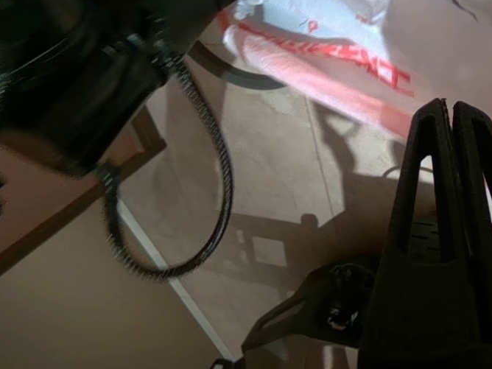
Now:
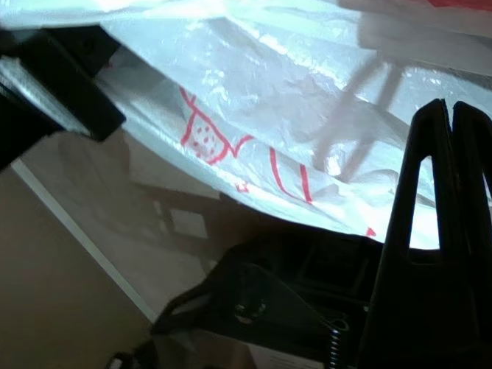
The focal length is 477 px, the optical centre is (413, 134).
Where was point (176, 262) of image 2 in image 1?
[255, 294]
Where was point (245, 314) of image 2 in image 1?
[339, 321]
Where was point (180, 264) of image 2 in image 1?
[259, 296]
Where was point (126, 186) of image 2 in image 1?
[212, 215]
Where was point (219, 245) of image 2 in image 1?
[297, 273]
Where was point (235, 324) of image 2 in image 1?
[329, 330]
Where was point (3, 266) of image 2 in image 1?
[99, 297]
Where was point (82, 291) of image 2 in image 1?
[165, 326]
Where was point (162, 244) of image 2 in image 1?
[242, 275]
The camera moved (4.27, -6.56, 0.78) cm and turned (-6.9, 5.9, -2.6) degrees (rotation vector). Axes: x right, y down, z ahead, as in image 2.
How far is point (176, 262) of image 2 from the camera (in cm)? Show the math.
Match in image 1: (255, 294)
Lens distortion: small
Corrected for the turn = (255, 294) rotated by (6.9, -5.9, 2.6) degrees = (198, 229)
Shift in y = 229 - 262 = -33 px
Pixels from centre = 229 - 134 = 95 px
Depth = (focal length * move down - pixels from centre * move ahead) / shift = (477 * (-6.56) - 95 * 0.78) / (-33) = (-3129.12 - 74.1) / (-33) = -3203.22 / (-33) = 97.1 cm
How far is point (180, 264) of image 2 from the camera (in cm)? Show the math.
Match in image 1: (259, 296)
Lens distortion: small
Corrected for the turn = (259, 296) rotated by (6.9, -5.9, 2.6) degrees = (203, 231)
Shift in y = 231 - 264 = -33 px
Pixels from centre = 231 - 134 = 97 px
Depth = (focal length * move down - pixels from centre * move ahead) / shift = (477 * (-6.56) - 97 * 0.78) / (-33) = (-3129.12 - 75.66) / (-33) = -3204.78 / (-33) = 97.1 cm
